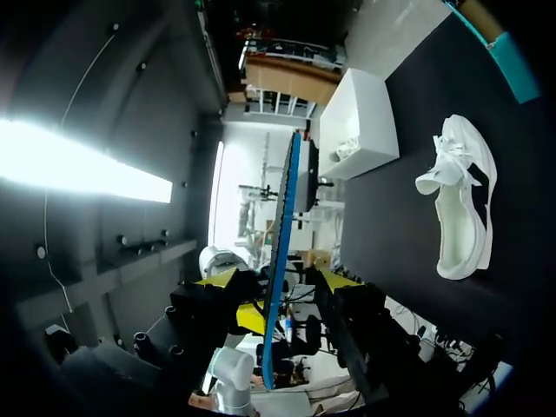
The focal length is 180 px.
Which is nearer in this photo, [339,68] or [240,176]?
[339,68]

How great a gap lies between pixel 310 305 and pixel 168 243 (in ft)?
10.86

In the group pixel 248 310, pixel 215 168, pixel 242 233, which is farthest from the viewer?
pixel 215 168

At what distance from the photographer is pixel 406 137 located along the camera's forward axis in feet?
1.32

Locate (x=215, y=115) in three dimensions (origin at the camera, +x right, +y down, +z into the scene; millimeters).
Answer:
(-1929, -2697, 4817)

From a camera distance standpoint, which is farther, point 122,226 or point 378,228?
point 122,226

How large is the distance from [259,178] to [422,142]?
4.75m

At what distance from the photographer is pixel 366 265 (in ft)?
1.89

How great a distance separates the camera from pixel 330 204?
176.7cm

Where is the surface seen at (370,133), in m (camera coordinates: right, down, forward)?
(0.245, -0.193, 0.425)

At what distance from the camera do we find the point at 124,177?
1261mm

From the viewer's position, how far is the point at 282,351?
71.13 inches

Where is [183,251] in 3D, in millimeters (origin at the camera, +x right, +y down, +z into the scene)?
(-2393, 1161, 4068)

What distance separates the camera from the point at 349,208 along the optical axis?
0.76 meters

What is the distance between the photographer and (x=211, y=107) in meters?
4.48

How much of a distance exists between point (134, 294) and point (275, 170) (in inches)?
151.06

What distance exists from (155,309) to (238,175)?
160.05 inches

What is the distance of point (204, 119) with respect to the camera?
4.78 m

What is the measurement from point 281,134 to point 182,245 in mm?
4022

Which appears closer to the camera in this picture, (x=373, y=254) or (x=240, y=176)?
(x=373, y=254)

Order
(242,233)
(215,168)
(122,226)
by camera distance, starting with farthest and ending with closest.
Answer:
(215,168)
(122,226)
(242,233)

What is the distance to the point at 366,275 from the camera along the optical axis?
0.56 metres

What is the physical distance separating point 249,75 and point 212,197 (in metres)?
3.24
